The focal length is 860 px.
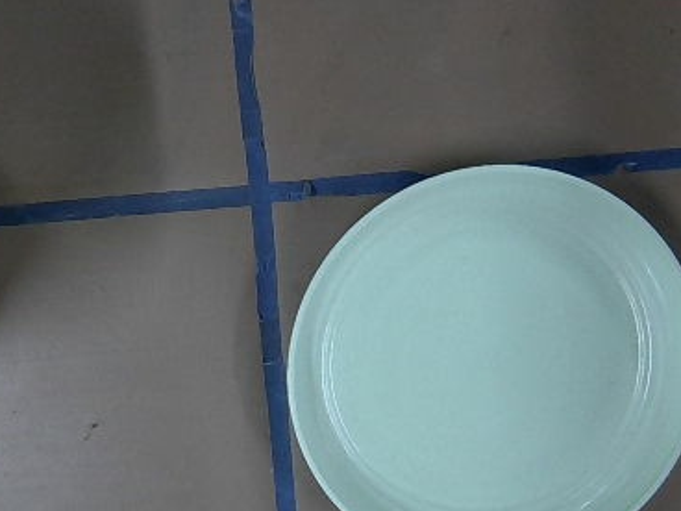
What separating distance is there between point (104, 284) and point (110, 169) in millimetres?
57

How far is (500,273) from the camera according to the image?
0.420 meters

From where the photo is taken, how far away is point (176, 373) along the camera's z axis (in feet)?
1.402

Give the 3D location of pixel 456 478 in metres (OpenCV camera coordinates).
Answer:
(0.058, 0.113, 0.431)

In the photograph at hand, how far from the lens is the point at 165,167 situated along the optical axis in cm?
41.4

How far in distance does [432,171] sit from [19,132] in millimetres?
200

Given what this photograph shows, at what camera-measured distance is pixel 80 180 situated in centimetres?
41.2

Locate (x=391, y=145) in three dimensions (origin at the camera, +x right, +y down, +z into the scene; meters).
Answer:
(0.025, -0.053, 0.419)

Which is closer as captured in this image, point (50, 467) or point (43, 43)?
point (43, 43)

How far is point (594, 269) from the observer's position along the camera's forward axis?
421mm

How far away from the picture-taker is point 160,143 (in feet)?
1.352

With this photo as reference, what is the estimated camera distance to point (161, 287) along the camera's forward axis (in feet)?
1.383

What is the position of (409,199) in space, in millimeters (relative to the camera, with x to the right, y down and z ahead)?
(32, -26, 403)

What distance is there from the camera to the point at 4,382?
42.3 cm

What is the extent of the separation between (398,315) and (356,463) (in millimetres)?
77

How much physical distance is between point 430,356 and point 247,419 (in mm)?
98

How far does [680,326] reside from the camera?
42.3 cm

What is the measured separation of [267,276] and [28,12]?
0.552 ft

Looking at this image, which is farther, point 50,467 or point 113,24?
point 50,467

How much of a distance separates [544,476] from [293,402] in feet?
0.443
